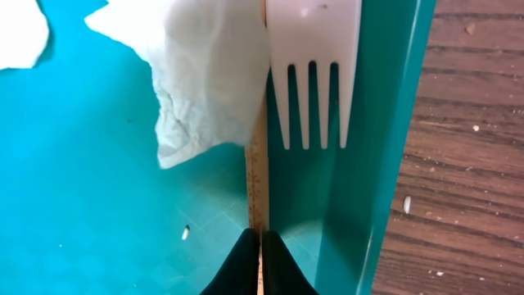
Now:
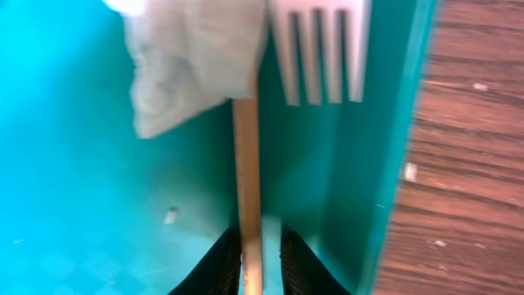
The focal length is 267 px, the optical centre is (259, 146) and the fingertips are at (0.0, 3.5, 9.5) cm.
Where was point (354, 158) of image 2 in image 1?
[351, 193]
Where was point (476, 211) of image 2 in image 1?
[478, 246]
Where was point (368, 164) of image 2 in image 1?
[362, 200]
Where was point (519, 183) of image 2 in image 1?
[521, 221]
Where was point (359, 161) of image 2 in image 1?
[355, 196]
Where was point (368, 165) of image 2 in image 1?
[362, 200]
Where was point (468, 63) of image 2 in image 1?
[465, 106]
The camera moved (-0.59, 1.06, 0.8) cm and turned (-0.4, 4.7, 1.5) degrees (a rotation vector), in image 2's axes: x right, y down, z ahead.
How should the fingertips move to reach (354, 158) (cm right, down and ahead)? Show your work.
In image 1: (351, 193)
Lens distortion: small
Without the rotation = (351, 193) rotated by (0.4, -4.7, -1.5) degrees = (328, 188)
Disparity in y = 188 - 158 = 30 px
Pixels from centre = 188 - 146 = 42 px
Depth = (focal length × move down - pixels from centre × move ahead) / disparity = (267 × 1.06 - 42 × 0.8) / 30 = (283.02 - 33.6) / 30 = 249.42 / 30 = 8.3 cm
Right of the camera = (x - centre x) × depth / focal length = (354 - 259) × 8.3 / 267 = 3.0 cm
Down from the camera = (y - centre y) × depth / focal length = (158 - 146) × 8.3 / 267 = 0.4 cm
Offset = (right, down, depth) - fingertips = (3.0, 0.4, 8.3) - (0.0, 3.5, 9.5) = (3.0, -3.1, -1.2) cm
Is that point where the fingertips would close? no
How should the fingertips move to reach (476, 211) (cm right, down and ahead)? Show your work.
In image 1: (478, 246)
Lens distortion: small
Without the rotation = (478, 246) rotated by (0.4, -4.7, -1.5) degrees = (445, 233)
Disparity in x = 445 - 476 = -31 px
Pixels from centre = 445 - 259 = 186 px
Depth = (focal length × move right - pixels from centre × move ahead) / disparity = (267 × (-0.59) - 186 × 0.8) / (-31) = (-157.53 - 148.8) / (-31) = -306.33 / (-31) = 9.9 cm
Right of the camera ≈ 8.2 cm
Down from the camera ≈ 2.5 cm
Offset = (right, down, depth) - fingertips = (8.2, 2.5, 9.9) - (0.0, 3.5, 9.5) = (8.2, -1.0, 0.4) cm
Is that point where the fingertips would close? no
